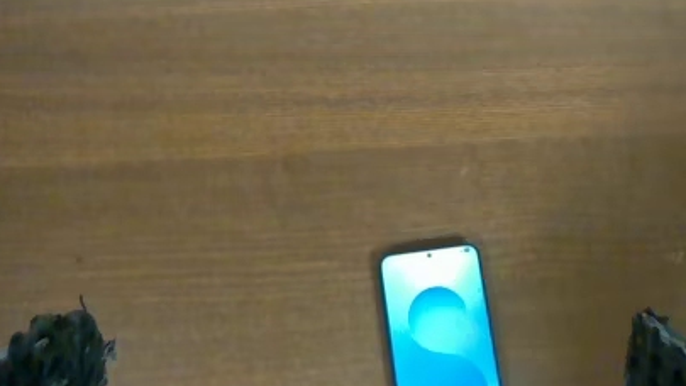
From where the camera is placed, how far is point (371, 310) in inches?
16.06

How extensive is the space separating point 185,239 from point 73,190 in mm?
89

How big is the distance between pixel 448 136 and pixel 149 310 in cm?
25.5

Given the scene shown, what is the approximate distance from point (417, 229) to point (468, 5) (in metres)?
0.20

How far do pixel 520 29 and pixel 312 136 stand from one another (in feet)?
0.66

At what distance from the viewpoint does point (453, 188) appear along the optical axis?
0.43m

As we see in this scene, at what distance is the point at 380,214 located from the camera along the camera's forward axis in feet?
1.38

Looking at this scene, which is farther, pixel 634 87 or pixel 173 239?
pixel 634 87

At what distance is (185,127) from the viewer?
1.385 ft

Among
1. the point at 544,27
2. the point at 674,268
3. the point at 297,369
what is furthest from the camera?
the point at 544,27

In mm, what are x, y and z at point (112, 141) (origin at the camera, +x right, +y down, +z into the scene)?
(-171, -39, 417)

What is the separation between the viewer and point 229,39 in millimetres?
435

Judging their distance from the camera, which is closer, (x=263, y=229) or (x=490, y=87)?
(x=263, y=229)

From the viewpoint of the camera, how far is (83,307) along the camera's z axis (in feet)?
1.31

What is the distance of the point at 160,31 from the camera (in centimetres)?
43.3

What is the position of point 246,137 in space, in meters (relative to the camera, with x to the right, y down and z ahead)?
(-0.073, -0.043, 0.423)

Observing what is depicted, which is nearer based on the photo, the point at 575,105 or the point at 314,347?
the point at 314,347

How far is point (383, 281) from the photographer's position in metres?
0.41

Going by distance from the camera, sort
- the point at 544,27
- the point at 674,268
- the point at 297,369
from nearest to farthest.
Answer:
the point at 297,369
the point at 674,268
the point at 544,27

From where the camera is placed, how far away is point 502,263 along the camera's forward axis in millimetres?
419

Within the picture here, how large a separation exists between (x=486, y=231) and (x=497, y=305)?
5.6 centimetres

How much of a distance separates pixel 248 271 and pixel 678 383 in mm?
348

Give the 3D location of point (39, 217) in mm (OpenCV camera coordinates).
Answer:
(-215, 17, 406)
